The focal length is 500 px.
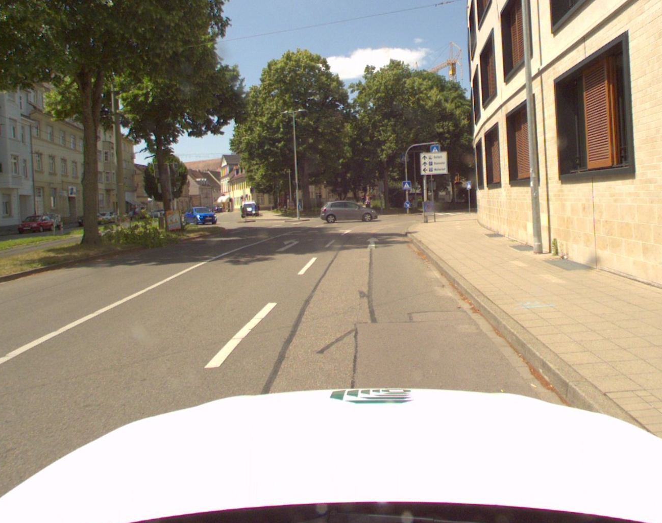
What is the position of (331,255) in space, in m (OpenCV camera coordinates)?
(0.06, -0.20, 13.70)

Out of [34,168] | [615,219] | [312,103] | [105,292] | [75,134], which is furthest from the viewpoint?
[75,134]

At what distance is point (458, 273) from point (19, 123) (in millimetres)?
49616

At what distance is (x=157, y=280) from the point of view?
32.4ft

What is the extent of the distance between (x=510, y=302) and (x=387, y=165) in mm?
48533

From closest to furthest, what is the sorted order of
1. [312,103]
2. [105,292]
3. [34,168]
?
1. [105,292]
2. [312,103]
3. [34,168]

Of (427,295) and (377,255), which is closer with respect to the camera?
(427,295)

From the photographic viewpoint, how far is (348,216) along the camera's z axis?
115ft

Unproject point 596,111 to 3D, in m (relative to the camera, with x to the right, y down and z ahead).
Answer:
(4.72, -2.61, 8.19)

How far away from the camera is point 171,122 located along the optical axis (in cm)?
2308

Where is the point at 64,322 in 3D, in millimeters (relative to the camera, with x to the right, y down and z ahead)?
(-3341, 722, 6677)

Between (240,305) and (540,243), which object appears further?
(540,243)

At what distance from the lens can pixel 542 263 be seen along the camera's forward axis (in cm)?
922

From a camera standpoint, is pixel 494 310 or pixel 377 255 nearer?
pixel 494 310

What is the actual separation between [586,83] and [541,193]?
3027 millimetres

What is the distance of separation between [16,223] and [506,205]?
39.7 m

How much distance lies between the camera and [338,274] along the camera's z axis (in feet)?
33.2

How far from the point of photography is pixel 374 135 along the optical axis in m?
53.1

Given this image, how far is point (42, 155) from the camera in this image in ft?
175

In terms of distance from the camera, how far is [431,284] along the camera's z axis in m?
8.57

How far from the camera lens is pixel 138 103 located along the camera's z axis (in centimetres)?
2302

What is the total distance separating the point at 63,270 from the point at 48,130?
52.1 meters

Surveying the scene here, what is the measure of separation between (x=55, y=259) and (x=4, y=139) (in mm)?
37261
